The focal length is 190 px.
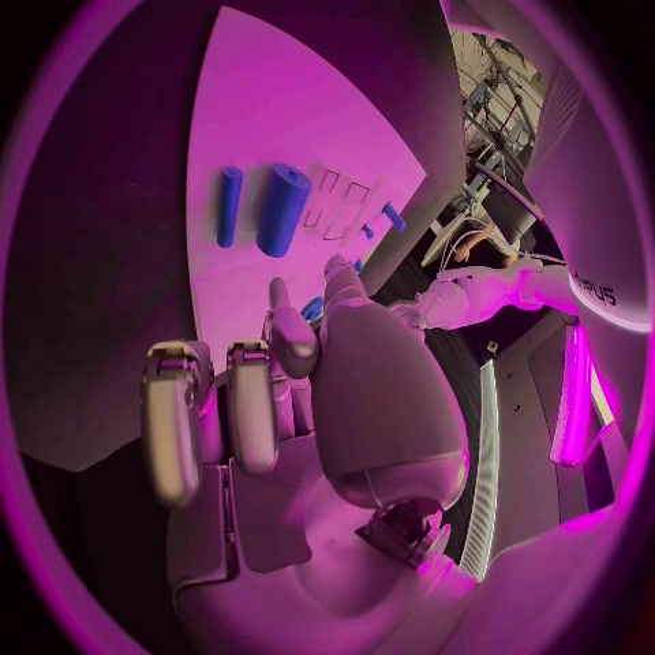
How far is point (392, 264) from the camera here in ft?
2.210

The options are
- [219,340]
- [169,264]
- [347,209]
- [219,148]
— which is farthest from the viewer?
[219,340]

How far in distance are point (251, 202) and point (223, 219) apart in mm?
32

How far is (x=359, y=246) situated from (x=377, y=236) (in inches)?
2.46

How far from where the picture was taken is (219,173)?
0.095 m

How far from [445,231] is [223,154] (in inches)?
68.91

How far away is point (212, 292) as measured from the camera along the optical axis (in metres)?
0.170

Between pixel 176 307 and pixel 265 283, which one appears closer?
pixel 176 307

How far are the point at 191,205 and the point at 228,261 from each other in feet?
0.210

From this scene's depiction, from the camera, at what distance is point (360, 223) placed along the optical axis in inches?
10.27

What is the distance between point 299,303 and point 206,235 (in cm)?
23.2

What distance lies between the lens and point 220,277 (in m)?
0.164

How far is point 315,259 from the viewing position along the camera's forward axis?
10.69 inches

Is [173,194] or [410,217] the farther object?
[410,217]

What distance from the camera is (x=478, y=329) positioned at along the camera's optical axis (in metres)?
2.164

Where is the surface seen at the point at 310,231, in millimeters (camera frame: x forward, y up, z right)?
(212, 93, -15)

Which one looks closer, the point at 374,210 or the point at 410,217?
the point at 374,210

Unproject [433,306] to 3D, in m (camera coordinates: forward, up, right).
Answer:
(0.355, 0.036, 0.240)

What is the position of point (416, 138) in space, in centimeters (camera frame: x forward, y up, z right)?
(18.9, 21.6, 13.5)

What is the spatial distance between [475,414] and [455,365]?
24.86 inches

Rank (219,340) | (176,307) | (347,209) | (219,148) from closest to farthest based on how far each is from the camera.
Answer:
(219,148) < (176,307) < (347,209) < (219,340)

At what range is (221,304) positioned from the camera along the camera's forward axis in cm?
19.5

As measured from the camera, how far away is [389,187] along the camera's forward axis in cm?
24.2
